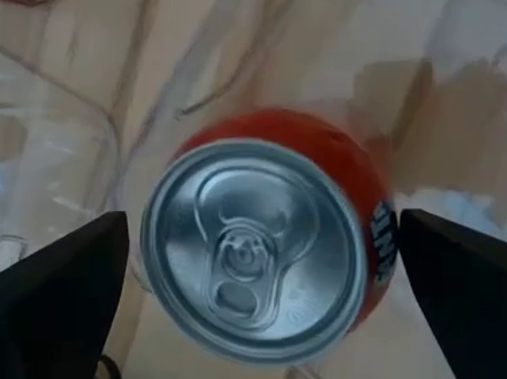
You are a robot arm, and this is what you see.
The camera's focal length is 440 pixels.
### What lateral offset do the fingertips have to make up to be aligned with the red can @ (292, 129)?
0.3 inches to the right

### How much do I need to move up or down, in my own frame, to center the gripper on the red can @ (292, 129)?
A. 1.0 inches up B. 1.0 inches down
A

### I'd like the distance from the camera to the red can @ (292, 129).
A. 4.0 inches B. 7.4 inches
A

